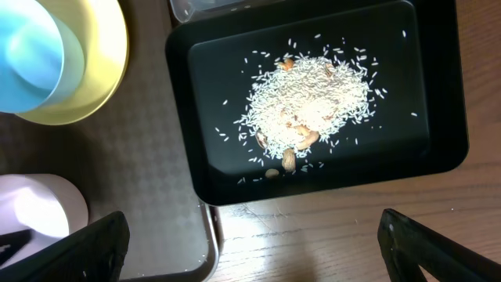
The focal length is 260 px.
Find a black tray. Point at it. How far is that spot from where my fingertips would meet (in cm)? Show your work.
Where the fingertips would meet: pixel (247, 233), depth: about 9.5 cm
Black tray: pixel (416, 147), depth: about 27.8 cm
Forward = object depth - fingertip depth = 27.8 - 9.5 = 18.3 cm
Right of the fingertips: about 18.6 cm
Down from the fingertips: about -2.6 cm
Total distance = sqrt(forward^2 + right^2 + down^2) = sqrt(18.3^2 + 18.6^2 + (-2.6)^2) = 26.2 cm
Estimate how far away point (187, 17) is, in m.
0.278
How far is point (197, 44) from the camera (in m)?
0.283
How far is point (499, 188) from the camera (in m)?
0.278
